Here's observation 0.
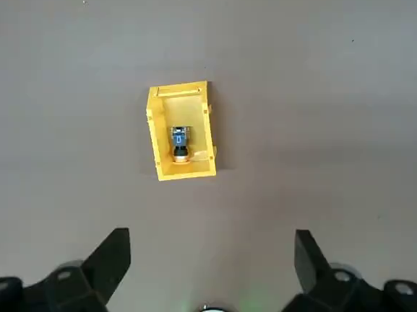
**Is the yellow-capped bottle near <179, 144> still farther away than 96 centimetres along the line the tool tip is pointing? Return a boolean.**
false

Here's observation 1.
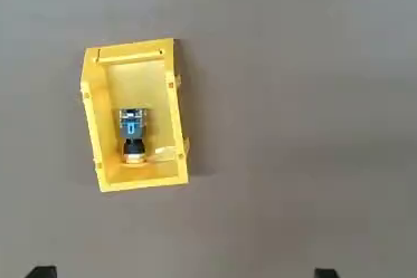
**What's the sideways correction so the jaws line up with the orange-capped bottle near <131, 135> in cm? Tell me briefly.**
10.2 centimetres to the left, approximately.

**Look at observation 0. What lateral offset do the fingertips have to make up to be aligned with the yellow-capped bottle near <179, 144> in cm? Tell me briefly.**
That's 9.7 centimetres to the left.

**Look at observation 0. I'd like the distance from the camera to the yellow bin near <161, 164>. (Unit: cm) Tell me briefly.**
I'd say 52.7 centimetres.

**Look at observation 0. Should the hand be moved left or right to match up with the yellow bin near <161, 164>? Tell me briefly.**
Left, as far as I can tell.

